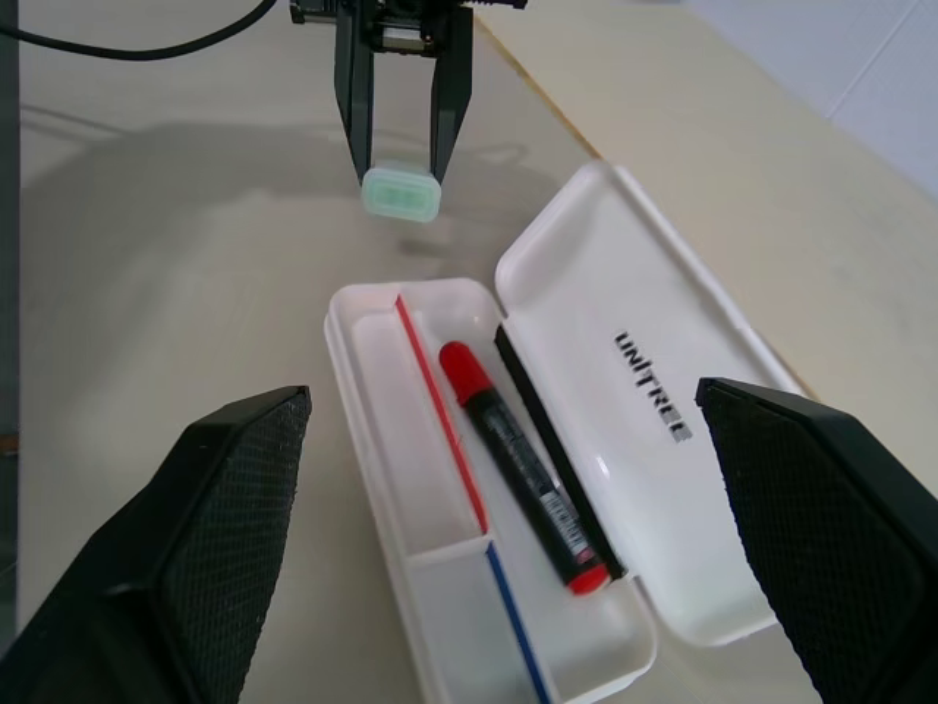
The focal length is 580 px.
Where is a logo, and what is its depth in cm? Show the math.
Position in the image: (642, 367)
Edge pixels: (623, 333), (681, 440)
Apparent size = √((681 − 623)² + (440 − 333)²) = 122 px
Real size ≈ 5.1 cm
Distance = focal length × real size / apparent size = 580 × 5.1 / 122 = 24.2 cm
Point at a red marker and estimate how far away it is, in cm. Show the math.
Position in the image: (548, 512)
Edge pixels: (450, 344), (593, 589)
Apparent size = √((593 − 450)² + (589 − 344)²) = 284 px
Real size ≈ 12.5 cm
Distance = focal length × real size / apparent size = 580 × 12.5 / 284 = 25.5 cm
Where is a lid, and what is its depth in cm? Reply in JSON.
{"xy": [620, 319], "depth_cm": 24.8}
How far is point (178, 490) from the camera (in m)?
0.065
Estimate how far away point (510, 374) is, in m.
0.286
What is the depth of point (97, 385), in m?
0.239
